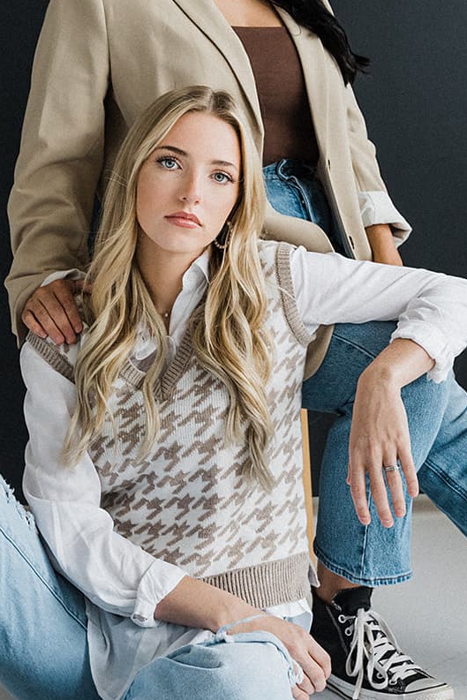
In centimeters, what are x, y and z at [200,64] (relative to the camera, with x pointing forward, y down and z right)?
(180, -41, -5)

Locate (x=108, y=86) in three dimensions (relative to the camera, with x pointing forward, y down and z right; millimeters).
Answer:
(1863, -396, -189)

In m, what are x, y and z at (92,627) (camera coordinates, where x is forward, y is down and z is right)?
(1.43, 0.31, -0.16)

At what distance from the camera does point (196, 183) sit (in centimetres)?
146

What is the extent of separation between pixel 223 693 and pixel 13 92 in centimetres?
146

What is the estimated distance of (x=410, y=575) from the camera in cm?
172

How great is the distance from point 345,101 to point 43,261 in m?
0.59

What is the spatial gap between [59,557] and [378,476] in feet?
1.23

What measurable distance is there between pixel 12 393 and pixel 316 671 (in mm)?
1218

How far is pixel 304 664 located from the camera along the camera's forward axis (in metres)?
1.38

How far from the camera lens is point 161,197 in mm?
1474

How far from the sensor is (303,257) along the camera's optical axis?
1.62 metres

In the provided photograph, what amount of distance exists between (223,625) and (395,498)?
27cm

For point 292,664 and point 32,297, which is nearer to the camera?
point 292,664

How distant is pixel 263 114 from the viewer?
1.90 m

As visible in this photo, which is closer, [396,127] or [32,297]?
[32,297]

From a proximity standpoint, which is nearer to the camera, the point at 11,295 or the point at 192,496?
the point at 192,496

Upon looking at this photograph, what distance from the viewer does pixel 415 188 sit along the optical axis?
249cm

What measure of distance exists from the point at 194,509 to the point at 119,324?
9.2 inches

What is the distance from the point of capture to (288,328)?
1580 millimetres

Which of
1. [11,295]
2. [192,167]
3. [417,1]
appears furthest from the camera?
[417,1]

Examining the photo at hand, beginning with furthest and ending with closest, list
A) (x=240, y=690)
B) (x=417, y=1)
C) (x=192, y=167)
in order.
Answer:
(x=417, y=1), (x=192, y=167), (x=240, y=690)

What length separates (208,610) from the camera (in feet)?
4.48
